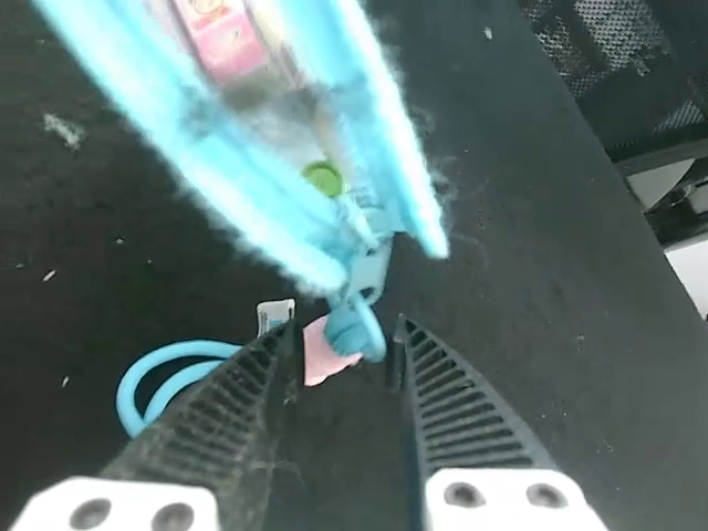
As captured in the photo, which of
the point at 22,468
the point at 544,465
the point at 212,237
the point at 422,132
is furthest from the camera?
the point at 422,132

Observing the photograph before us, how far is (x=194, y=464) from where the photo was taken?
8.5 cm

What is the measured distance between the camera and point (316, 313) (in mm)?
239

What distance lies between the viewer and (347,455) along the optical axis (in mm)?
225

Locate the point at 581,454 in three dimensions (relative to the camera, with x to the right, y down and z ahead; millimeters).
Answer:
(133, 111, 287)

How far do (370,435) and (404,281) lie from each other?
81 millimetres

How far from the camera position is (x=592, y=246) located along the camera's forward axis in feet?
1.152

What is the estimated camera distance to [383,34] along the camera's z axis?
1.056 feet

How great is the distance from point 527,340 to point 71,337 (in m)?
0.235

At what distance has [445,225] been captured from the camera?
29.5 centimetres

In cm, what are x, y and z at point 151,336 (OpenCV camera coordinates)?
(-7.9, 3.1, 20.3)

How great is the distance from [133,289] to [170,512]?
0.146 meters

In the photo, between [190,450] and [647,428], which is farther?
[647,428]

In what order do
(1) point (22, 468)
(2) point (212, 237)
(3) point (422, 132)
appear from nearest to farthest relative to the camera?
1. (1) point (22, 468)
2. (2) point (212, 237)
3. (3) point (422, 132)

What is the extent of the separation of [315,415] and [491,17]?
0.324 metres

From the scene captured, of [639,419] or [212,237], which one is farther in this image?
[639,419]

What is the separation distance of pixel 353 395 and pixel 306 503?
0.050 meters

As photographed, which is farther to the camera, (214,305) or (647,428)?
(647,428)

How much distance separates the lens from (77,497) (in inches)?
2.94

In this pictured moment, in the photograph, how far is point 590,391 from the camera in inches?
12.03

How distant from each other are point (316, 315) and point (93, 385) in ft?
0.318

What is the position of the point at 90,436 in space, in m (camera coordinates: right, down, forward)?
(-0.093, 0.064, 0.182)

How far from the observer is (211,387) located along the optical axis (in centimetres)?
10.3
